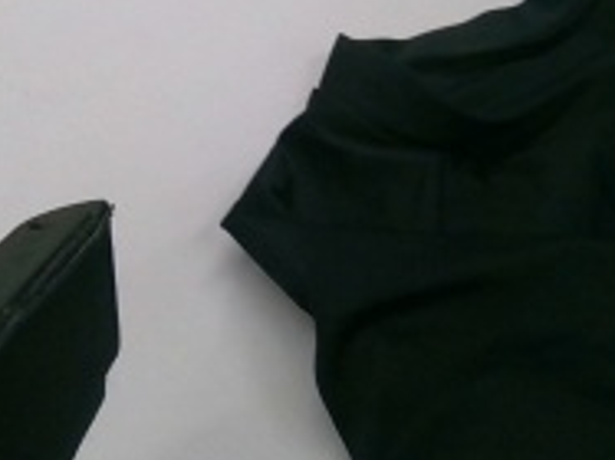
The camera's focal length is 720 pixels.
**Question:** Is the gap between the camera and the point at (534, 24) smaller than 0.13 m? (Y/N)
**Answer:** N

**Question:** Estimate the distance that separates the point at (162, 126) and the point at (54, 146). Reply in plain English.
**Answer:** Roughly 0.037 m.

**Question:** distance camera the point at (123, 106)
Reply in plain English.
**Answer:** Roughly 0.251 m.

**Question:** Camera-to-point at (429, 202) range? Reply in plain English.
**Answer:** Roughly 0.209 m.

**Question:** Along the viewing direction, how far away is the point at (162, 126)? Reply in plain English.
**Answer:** Close to 0.244 m.

